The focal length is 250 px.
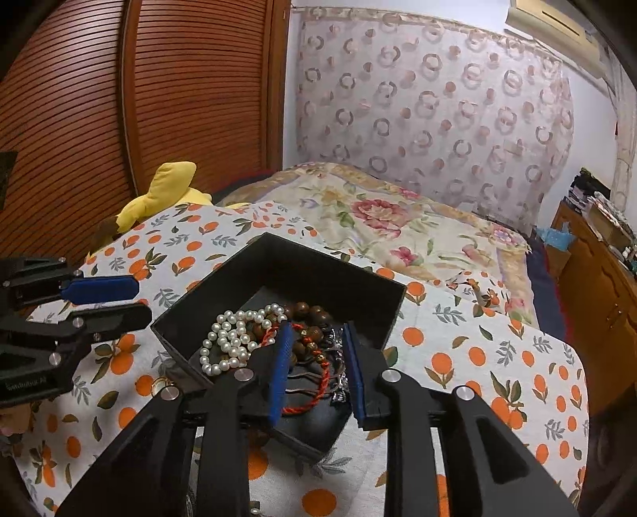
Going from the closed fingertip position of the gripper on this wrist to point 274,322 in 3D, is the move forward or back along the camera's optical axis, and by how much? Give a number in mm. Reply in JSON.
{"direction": "forward", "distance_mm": 57}

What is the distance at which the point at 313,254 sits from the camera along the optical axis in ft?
0.640

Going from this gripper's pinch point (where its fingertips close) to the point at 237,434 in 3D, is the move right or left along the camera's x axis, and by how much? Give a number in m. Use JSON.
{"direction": "left", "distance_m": 0.022}

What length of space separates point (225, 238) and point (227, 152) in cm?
85.6

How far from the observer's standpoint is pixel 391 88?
142.5cm

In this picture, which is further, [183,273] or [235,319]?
[183,273]

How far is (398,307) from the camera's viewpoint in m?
0.152

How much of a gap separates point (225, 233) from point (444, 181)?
1.866 meters

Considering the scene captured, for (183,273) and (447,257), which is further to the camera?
(447,257)

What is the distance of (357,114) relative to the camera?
5.460 feet

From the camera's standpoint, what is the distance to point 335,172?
1.237 m

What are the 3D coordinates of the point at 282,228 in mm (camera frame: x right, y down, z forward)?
(-91, -105, 627)

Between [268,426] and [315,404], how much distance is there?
9.6cm

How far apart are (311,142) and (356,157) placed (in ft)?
1.435

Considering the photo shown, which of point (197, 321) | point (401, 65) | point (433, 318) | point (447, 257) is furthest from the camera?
point (401, 65)

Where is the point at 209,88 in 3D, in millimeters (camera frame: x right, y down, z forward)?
(-420, -704, 700)

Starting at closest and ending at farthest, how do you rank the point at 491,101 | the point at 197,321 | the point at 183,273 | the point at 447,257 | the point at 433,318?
the point at 197,321 → the point at 433,318 → the point at 183,273 → the point at 447,257 → the point at 491,101

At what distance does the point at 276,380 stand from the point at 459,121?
1985 millimetres

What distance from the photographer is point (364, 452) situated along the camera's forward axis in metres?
0.128

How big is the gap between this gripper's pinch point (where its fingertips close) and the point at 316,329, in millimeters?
50

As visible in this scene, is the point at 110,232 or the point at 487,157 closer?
the point at 110,232

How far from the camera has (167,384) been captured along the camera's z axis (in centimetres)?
15.2

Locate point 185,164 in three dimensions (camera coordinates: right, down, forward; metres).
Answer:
(-0.317, -0.252, 0.493)

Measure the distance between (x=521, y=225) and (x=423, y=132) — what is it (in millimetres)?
1086

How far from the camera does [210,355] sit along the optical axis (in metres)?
0.172

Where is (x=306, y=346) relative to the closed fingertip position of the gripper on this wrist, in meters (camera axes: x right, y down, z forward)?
(-0.009, 0.019, 0.041)

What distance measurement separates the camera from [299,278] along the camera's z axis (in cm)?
21.1
